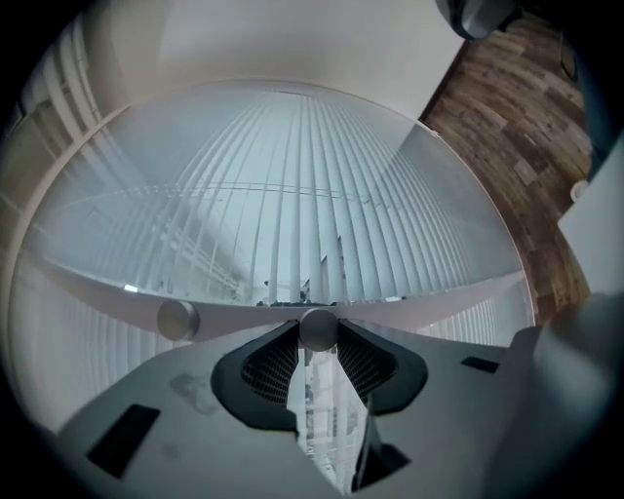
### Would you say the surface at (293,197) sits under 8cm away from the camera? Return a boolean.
False

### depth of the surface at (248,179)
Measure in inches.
7in.

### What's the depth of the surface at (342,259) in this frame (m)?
0.16m.

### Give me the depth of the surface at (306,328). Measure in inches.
4in.

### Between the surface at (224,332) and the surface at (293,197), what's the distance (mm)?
169mm.

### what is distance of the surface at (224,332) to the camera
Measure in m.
0.09m.

